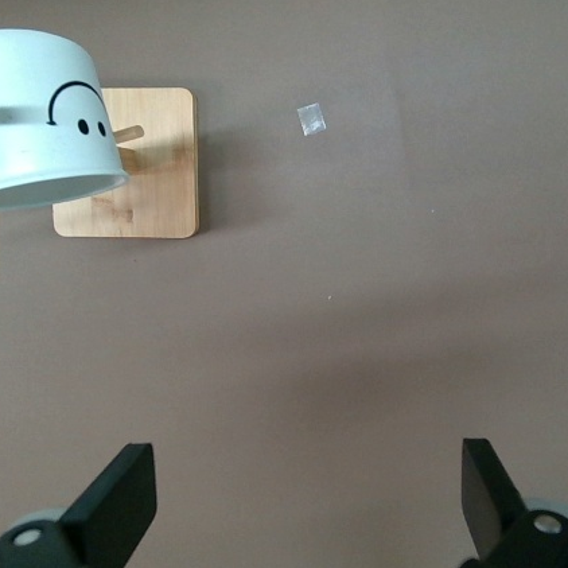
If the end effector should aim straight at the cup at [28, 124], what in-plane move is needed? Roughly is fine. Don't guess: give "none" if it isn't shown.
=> Left: 7 inches and up: 5 inches.
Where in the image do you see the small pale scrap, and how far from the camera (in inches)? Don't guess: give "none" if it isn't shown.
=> [311, 121], 22 inches
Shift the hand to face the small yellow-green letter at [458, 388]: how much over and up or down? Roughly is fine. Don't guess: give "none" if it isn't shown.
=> none
